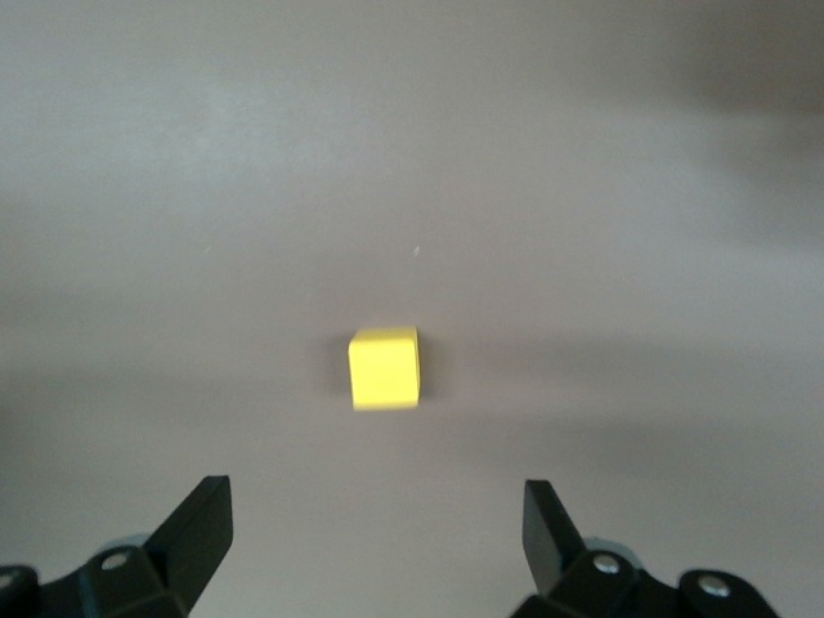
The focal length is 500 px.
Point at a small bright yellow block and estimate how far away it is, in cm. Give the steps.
Position in the image: (384, 370)
Edges: (351, 370), (419, 367)
Apparent size = √((419 − 351)² + (370 − 367)²) = 68 px
True size ≈ 5.0 cm
Distance from the camera = focal length × true size ÷ apparent size = 500 × 5.0 ÷ 68 = 36.8 cm
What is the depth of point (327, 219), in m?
0.404
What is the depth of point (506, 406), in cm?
42.6
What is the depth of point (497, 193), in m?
0.397
